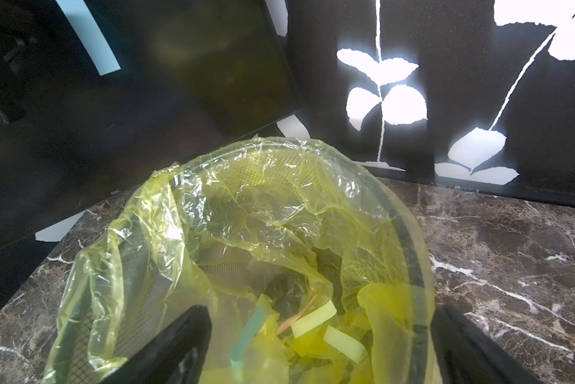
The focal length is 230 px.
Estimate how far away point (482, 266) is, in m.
0.371
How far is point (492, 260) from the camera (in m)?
0.372
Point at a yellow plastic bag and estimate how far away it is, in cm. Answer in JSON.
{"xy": [271, 226], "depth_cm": 29.2}
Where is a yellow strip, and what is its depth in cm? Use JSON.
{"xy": [308, 322], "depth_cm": 32.6}
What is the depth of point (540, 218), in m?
0.392
